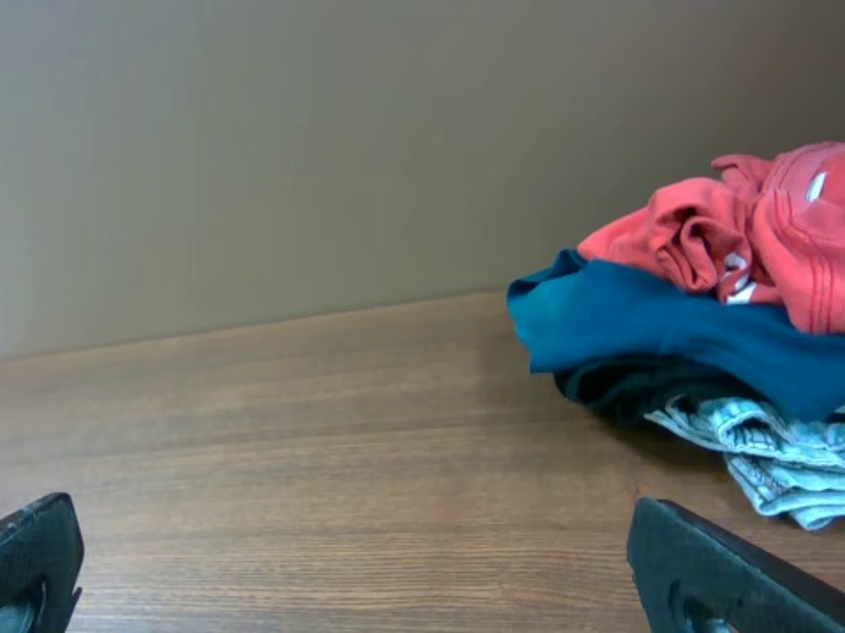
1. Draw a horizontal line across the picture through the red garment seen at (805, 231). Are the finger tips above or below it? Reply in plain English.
In the picture, the finger tips are below the red garment seen at (805, 231).
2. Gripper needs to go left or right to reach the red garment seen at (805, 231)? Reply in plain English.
To bring the tool in line with the red garment seen at (805, 231), nudge it right.
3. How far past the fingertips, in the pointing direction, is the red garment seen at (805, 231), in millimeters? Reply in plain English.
The gripper's remaining advance to be level with the red garment seen at (805, 231) is 226mm.
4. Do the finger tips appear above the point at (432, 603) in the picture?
Yes.
